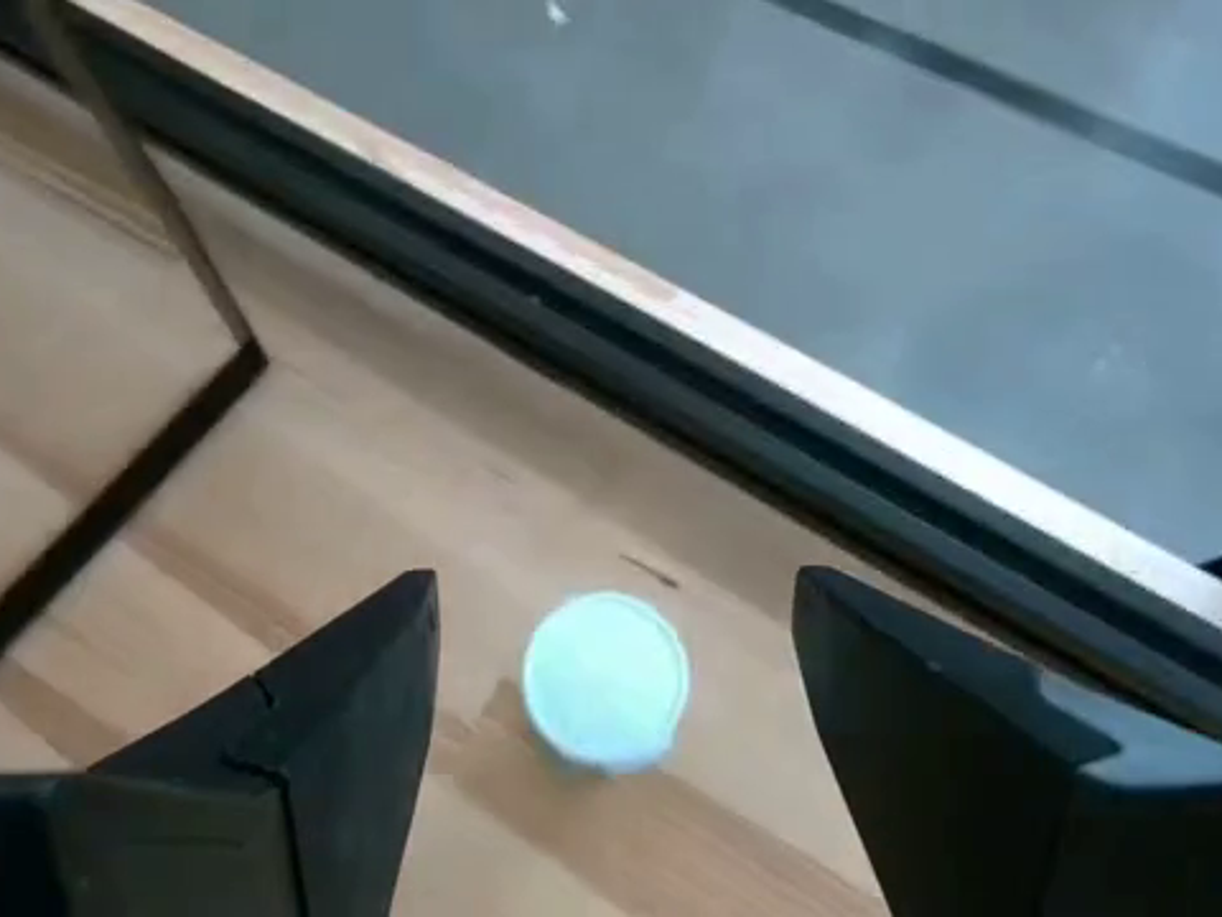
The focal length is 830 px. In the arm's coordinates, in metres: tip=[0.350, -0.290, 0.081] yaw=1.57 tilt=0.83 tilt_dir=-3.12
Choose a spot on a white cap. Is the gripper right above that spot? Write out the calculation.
White cap: at (604, 658)
Where the gripper would land: (622, 641)
Error right in the image: about -0.003 m
Error up in the image: about -0.002 m
Image right, in the arm's axes = (cos(yaw), sin(yaw)) = (cos(1.57), sin(1.57)) = (0.001, 1.000)
Image up, in the arm's axes = (-sin(yaw), cos(yaw)) = (-1.000, 0.001)
Move = error right * image right + error up * image up = -0.003 * (0.001, 1.000) + (-0.002) * (-1.000, 0.001) = (0.002, -0.003) m
Goal = tip + move = (0.350, -0.290) + (0.002, -0.003) = (0.352, -0.293) m
Length of the move = sqrt(0.002^2 + (-0.003)^2) = 0.004 m
Lined up (within 0.02 m)? 0.004 < 0.02, so yes
